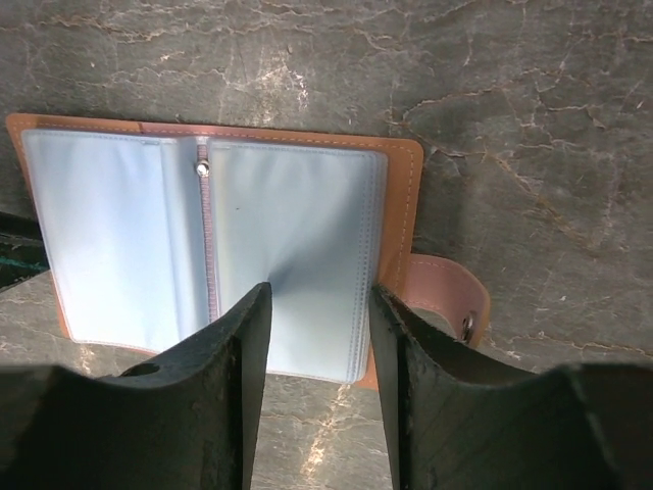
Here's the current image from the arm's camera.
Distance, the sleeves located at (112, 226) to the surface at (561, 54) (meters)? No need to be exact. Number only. 0.17
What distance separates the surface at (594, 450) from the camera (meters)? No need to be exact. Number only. 0.03
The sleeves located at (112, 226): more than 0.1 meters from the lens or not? Yes
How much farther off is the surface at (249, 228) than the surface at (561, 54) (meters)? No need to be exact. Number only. 0.03
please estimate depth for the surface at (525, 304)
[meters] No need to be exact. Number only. 0.15
